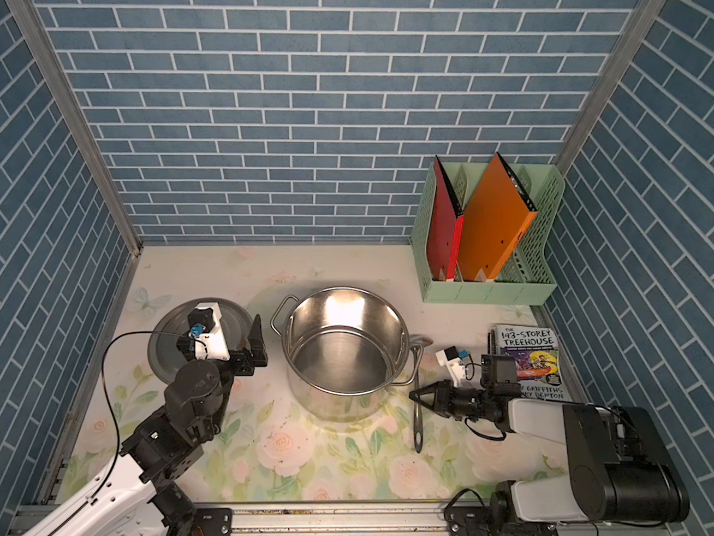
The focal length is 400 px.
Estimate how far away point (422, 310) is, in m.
1.077
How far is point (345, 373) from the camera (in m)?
1.061
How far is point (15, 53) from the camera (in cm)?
76.8
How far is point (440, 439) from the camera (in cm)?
86.5
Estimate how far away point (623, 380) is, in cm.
86.0
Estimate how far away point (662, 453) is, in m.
0.460
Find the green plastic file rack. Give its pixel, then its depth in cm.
(526, 276), 115.2 cm
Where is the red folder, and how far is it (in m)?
(447, 209), 0.888 m
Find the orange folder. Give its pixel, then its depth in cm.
(489, 219), 103.9 cm
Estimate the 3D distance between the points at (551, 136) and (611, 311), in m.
0.447
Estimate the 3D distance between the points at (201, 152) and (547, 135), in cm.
86.8
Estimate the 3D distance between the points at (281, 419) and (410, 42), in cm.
84.5
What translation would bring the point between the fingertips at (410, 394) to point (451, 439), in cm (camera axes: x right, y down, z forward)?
8.1, 8.7, -2.8
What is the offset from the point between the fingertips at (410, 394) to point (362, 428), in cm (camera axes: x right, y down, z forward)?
-10.9, 6.8, -1.9
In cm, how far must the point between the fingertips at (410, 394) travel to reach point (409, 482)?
17.6
